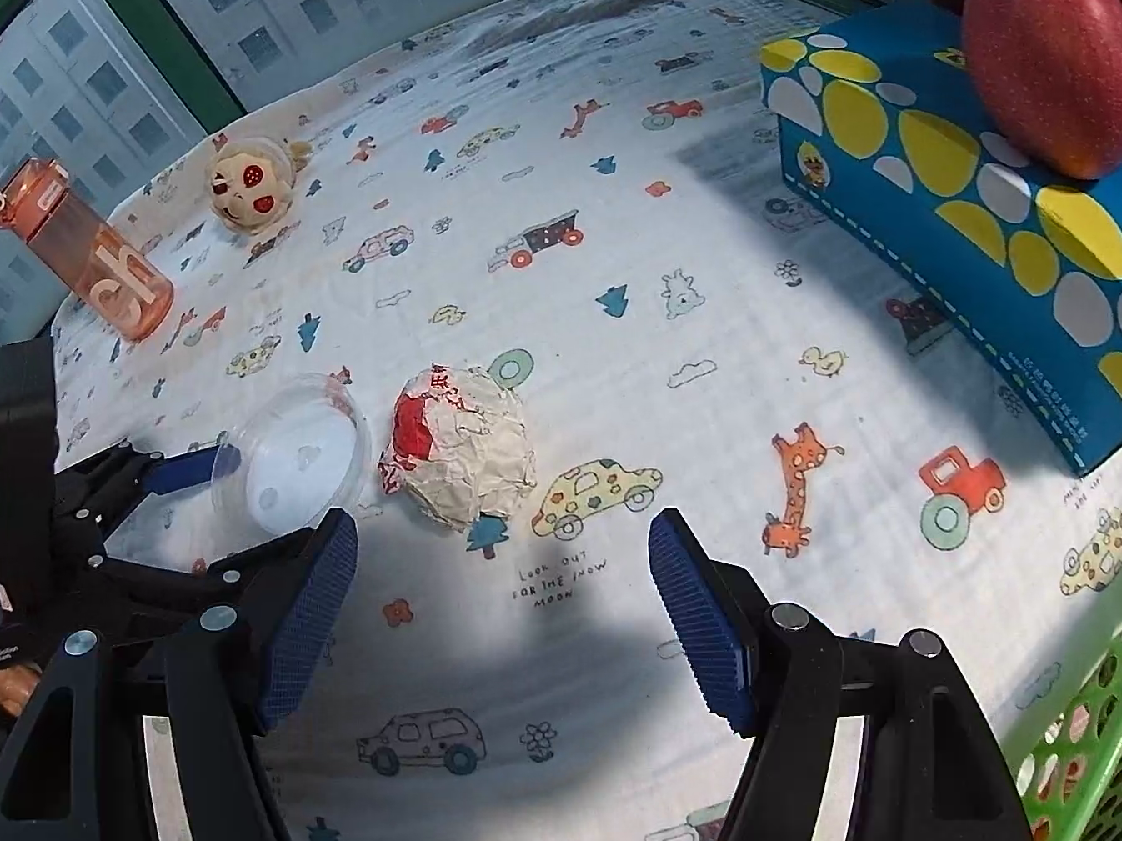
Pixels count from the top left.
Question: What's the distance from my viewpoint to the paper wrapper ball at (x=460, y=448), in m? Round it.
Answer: 0.17

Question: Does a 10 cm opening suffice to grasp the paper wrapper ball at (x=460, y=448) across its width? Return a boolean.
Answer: true

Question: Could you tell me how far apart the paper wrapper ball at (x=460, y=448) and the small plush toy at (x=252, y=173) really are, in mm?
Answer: 339

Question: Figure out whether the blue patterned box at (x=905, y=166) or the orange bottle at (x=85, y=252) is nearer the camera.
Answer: blue patterned box

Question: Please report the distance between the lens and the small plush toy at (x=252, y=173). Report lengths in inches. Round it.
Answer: 14

